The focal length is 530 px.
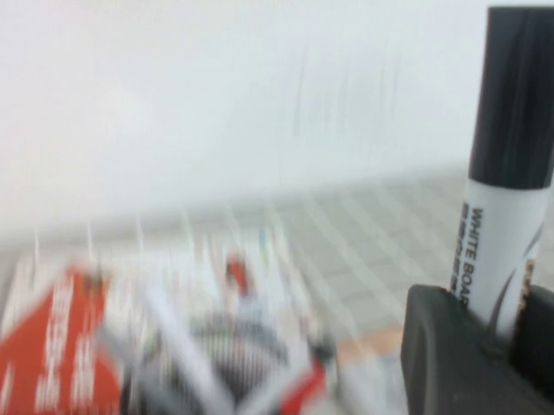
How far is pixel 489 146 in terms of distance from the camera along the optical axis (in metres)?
0.097

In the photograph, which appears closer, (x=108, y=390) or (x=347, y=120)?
(x=108, y=390)

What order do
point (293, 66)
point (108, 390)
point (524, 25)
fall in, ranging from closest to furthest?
point (524, 25)
point (108, 390)
point (293, 66)

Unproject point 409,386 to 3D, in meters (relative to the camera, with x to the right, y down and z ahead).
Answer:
(0.027, 0.037, 0.109)

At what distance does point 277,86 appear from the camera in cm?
55.7

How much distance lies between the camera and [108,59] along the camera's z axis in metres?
0.486

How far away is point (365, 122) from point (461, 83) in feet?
0.410

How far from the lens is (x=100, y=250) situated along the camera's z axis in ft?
1.771

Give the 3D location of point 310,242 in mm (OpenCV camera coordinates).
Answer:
(36, 38, 574)

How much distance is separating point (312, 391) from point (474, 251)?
17.3 cm

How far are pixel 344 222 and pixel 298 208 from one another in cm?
5.8

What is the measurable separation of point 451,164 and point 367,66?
0.200 metres

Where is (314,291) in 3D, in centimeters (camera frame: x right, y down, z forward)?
(3.6, 8.0, 50.4)

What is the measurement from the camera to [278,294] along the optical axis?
0.485m

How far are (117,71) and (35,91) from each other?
7.4cm

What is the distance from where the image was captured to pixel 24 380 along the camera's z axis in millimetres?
385

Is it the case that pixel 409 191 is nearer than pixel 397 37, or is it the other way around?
pixel 397 37

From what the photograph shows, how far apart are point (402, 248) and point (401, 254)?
0.012 metres

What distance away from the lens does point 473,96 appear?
65.1 centimetres

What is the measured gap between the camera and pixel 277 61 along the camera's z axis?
0.543 metres

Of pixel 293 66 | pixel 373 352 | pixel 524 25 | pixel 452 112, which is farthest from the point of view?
pixel 452 112

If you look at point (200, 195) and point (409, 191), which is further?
point (409, 191)

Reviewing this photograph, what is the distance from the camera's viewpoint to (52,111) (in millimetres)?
495
